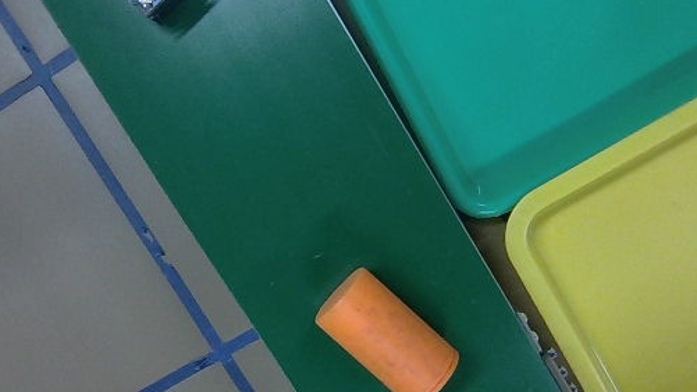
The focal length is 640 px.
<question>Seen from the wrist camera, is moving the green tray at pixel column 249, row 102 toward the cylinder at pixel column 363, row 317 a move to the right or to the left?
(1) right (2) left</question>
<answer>1</answer>
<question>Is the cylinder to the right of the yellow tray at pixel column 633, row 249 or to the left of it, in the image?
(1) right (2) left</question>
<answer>2</answer>
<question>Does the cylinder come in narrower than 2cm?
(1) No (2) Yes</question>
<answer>1</answer>
